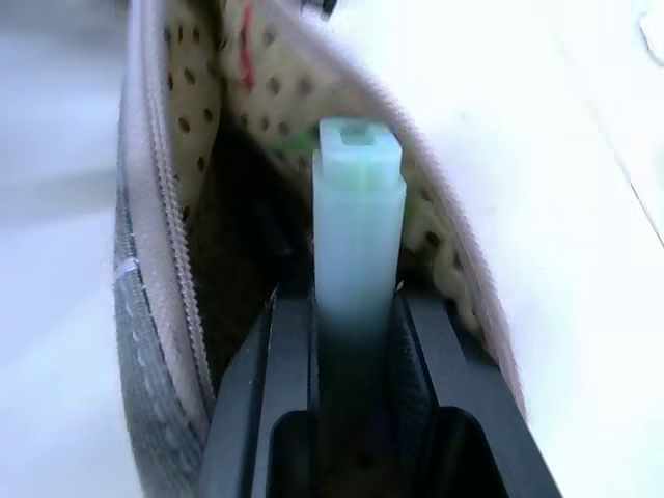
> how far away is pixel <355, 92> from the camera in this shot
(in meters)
0.078 m
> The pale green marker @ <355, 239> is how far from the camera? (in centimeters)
7.0 cm
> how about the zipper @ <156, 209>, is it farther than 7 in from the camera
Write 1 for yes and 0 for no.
0
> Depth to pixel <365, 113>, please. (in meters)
0.079 m
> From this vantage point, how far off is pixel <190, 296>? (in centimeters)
7.0 cm
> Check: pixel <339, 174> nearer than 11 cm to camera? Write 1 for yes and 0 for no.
1
